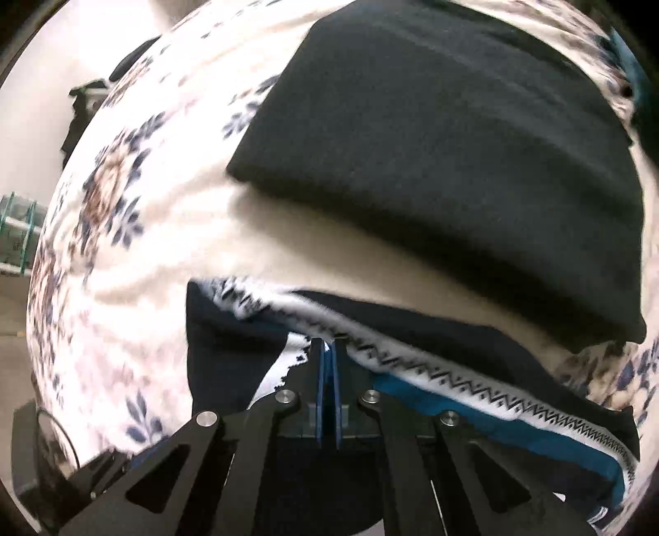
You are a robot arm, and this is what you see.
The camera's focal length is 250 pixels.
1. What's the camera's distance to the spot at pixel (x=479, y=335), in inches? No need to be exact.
approx. 4 in
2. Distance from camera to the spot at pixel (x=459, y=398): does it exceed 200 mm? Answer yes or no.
no
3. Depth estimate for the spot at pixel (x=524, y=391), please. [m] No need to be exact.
approx. 0.10 m
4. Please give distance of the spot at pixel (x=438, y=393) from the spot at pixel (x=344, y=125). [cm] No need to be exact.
approx. 14 cm
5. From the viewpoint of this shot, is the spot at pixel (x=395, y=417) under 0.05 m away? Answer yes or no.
no
